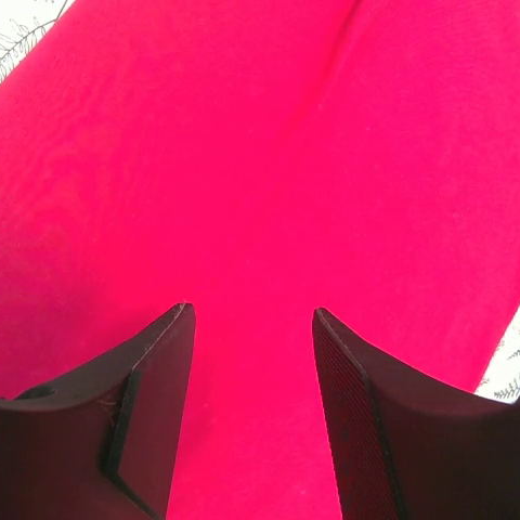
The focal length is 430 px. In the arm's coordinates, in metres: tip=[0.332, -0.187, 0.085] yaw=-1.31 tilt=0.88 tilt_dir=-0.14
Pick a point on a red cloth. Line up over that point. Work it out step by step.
Red cloth: pixel (384, 163)
Where the gripper would land: (193, 289)
Offset right in the picture ≈ 0.117 m
Offset up in the picture ≈ 0.069 m
Picture right, in the arm's axes = (cos(yaw), sin(yaw)) = (cos(-1.31), sin(-1.31)) = (0.258, -0.966)
Picture up, in the arm's axes = (-sin(yaw), cos(yaw)) = (0.966, 0.258)
Move = offset right · picture right + offset up · picture up = 0.117 · (0.258, -0.966) + 0.069 · (0.966, 0.258) = (0.097, -0.095) m
New position = tip + move = (0.332, -0.187) + (0.097, -0.095) = (0.429, -0.282) m
Length of the move = √(0.097² + (-0.095)²) = 0.136 m
Lined up before moving (within 0.02 m)? 0.136 ≥ 0.02, so no
